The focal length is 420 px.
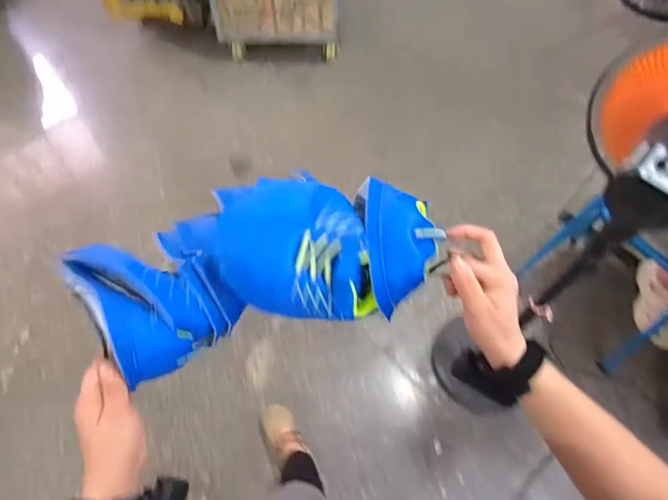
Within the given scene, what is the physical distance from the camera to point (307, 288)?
0.417 metres

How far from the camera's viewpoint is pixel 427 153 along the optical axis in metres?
2.004

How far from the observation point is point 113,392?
0.389 metres

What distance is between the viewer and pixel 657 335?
1168 mm

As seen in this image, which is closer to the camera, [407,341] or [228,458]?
[228,458]

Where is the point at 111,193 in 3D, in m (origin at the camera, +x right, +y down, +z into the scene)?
(-0.951, -0.240, 1.781)

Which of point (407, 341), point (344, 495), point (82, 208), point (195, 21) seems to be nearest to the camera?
point (344, 495)

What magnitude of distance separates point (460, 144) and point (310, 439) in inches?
59.70

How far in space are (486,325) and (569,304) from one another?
4.021 feet

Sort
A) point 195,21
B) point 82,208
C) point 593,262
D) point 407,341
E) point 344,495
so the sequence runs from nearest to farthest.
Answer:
point 593,262
point 344,495
point 407,341
point 82,208
point 195,21

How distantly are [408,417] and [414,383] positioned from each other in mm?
111

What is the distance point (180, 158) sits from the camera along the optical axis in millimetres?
1873

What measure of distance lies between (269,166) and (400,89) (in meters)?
0.935

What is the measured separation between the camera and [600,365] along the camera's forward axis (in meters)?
1.370

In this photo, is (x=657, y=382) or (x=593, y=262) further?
(x=657, y=382)

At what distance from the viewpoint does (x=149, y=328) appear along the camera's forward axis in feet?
1.297

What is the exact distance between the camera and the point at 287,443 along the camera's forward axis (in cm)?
119.0

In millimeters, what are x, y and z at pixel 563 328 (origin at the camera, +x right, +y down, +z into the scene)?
(787, 270, 1429)

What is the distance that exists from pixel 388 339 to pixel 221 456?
2.103 ft

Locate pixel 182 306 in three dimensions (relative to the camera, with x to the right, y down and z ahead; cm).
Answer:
(-15.1, 5.7, 41.4)

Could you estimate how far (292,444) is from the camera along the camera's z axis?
1188mm

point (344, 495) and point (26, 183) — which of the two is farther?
point (26, 183)

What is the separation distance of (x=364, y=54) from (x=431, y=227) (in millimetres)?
2247
